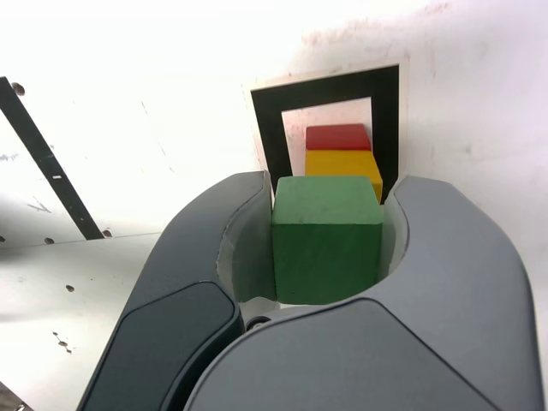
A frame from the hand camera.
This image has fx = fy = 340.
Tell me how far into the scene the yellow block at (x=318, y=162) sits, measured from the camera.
about 20 centimeters
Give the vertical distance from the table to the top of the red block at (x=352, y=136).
about 3 centimeters
